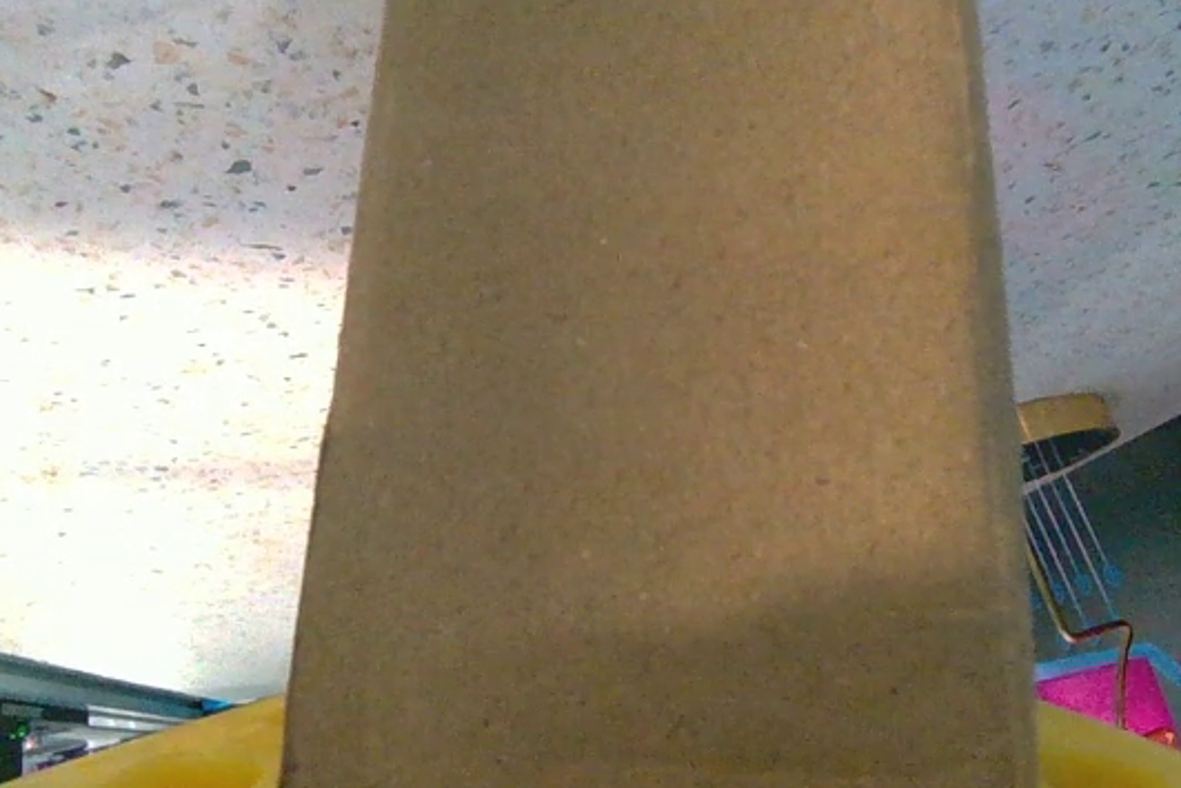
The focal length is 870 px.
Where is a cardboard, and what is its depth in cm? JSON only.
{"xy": [662, 640], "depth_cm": 6.2}
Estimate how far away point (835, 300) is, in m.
0.066
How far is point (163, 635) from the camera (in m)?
0.452
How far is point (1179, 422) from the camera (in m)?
0.585
